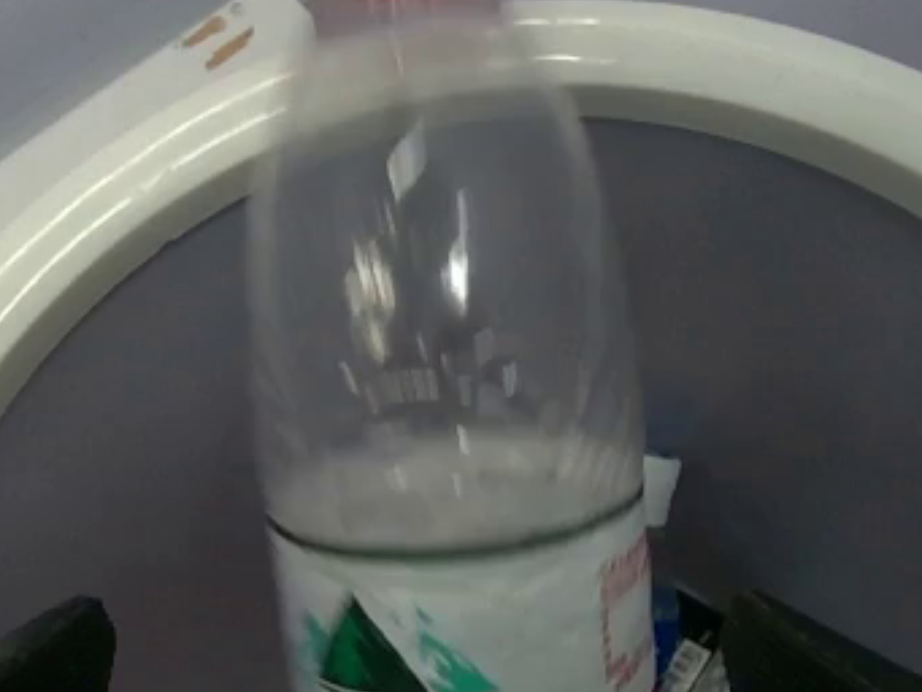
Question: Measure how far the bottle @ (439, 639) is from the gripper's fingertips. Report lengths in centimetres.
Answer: 0.7

